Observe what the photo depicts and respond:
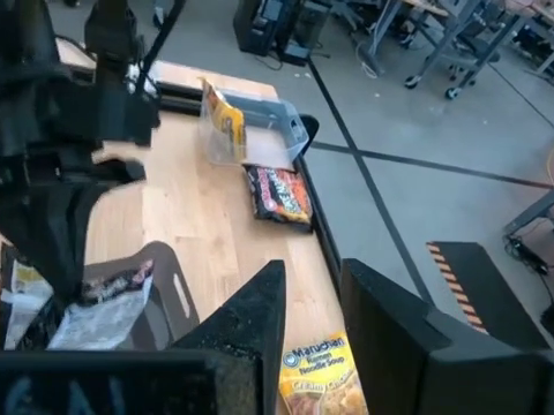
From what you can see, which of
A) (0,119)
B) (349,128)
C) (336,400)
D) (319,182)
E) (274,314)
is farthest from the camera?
(349,128)

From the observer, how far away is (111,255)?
1.664 ft

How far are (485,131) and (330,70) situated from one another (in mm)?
1711

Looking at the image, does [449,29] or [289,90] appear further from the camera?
[449,29]

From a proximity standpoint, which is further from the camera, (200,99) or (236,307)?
(200,99)

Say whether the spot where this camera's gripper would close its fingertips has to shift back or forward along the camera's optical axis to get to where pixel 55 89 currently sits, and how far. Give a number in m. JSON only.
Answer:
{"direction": "forward", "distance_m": 0.123}

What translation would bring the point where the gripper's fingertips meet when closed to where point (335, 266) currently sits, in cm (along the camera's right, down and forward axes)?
(8.8, 8.1, 52.0)

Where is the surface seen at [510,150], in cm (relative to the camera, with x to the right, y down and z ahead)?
(228.9, -55.9, 363.7)

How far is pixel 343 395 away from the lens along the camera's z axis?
464 millimetres

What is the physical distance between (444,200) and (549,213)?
713 millimetres

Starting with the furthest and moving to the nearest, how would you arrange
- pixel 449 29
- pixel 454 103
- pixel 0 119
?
pixel 454 103
pixel 449 29
pixel 0 119

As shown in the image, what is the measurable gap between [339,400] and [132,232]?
1.197 feet

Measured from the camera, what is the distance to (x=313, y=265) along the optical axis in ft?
2.067

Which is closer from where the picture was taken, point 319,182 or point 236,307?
point 236,307

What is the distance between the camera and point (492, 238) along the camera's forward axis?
2.506 metres

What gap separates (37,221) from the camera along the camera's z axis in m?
0.234

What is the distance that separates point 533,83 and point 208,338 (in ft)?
22.640

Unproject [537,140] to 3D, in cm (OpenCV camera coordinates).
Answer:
(287.0, -74.4, 409.0)

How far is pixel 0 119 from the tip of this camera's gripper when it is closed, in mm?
219

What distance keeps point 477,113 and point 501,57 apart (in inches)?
102.88

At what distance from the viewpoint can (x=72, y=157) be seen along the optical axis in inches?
9.73

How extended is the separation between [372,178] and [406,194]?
261mm

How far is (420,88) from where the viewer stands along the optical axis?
3803 mm

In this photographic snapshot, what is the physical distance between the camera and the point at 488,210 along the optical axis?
107.48 inches

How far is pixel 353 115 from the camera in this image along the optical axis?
2909 millimetres

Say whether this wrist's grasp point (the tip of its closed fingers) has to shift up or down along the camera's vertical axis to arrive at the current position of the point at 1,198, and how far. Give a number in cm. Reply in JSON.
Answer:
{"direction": "up", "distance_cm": 2.4}

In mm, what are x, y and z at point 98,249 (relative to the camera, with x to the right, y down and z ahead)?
(-244, 58, 505)
